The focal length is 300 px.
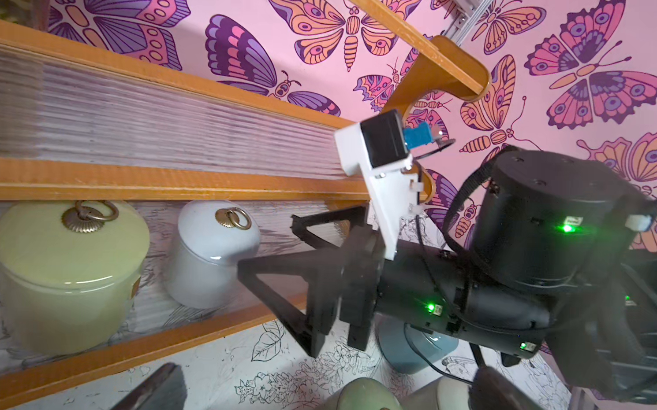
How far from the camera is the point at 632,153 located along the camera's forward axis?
562 mm

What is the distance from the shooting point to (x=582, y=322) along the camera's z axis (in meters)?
0.176

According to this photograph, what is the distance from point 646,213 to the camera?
0.468 feet

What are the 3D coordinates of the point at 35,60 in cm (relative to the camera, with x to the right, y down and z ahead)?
(-19.4, -8.9, 19.8)

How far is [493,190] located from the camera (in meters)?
0.170

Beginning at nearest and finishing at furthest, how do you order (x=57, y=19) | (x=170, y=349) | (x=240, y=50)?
(x=170, y=349)
(x=57, y=19)
(x=240, y=50)

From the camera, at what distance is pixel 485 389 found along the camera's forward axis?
0.292 ft

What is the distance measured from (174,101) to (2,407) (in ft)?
0.742

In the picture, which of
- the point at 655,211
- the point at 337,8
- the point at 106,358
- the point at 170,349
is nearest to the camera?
the point at 655,211

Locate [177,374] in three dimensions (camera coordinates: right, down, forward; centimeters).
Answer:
(-4.6, 4.8, 8.9)

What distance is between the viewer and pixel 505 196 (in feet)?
0.529

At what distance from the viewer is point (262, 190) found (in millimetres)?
225

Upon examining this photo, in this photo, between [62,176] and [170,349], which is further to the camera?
[170,349]

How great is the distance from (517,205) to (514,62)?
71.3 centimetres

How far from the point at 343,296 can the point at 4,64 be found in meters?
0.249

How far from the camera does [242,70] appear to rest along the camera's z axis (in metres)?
0.563

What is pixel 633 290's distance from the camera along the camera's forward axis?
18.5 cm

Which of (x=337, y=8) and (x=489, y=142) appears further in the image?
(x=489, y=142)

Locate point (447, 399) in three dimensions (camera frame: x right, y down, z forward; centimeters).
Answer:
(12.1, 18.6, 29.5)

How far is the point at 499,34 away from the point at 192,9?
2.239 ft

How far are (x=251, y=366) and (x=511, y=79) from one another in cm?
78.6

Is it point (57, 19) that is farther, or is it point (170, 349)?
point (57, 19)

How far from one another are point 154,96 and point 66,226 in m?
0.114
